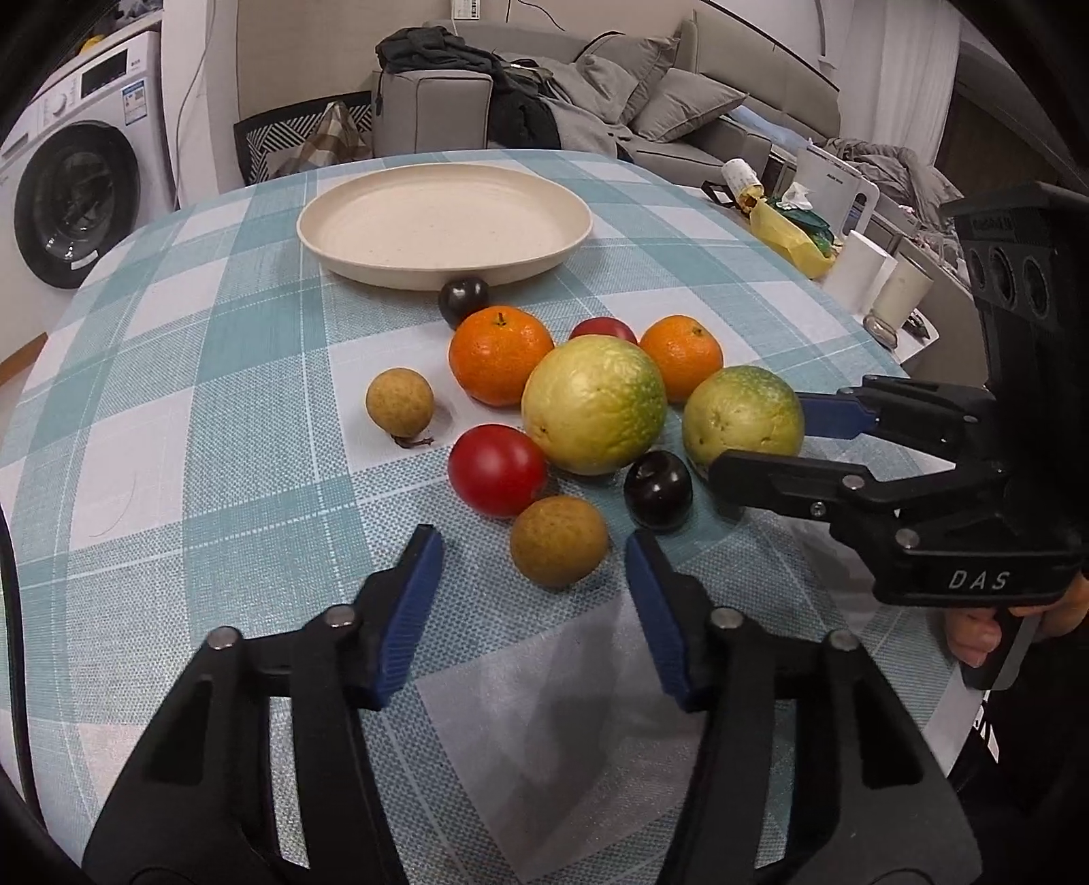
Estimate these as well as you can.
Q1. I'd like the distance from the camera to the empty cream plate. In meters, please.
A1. 0.313 meters.

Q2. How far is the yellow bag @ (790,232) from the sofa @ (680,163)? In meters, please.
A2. 0.913 meters.

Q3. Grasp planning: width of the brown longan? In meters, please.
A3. 0.033 meters.

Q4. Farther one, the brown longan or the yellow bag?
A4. The yellow bag.

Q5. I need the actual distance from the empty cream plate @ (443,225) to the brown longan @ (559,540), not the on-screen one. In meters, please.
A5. 0.287 meters.

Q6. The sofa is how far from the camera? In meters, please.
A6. 1.277 meters.

